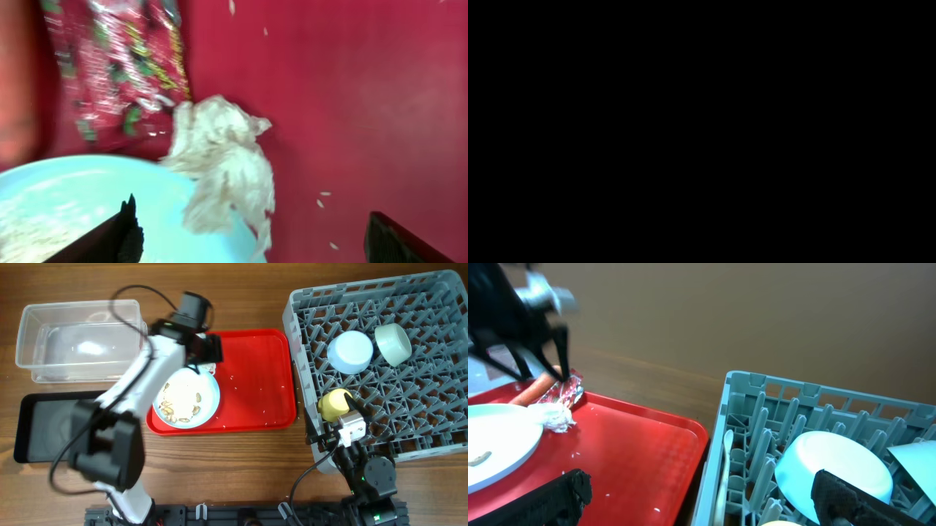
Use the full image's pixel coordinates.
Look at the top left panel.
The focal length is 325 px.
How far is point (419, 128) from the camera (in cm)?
22.1
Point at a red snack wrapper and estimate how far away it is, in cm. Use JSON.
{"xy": [110, 44], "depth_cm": 16.0}
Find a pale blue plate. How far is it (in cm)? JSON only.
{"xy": [83, 185], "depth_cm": 16.7}
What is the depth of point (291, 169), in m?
0.204
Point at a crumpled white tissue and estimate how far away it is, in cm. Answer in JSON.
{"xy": [223, 168], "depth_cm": 15.8}
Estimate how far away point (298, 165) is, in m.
0.205
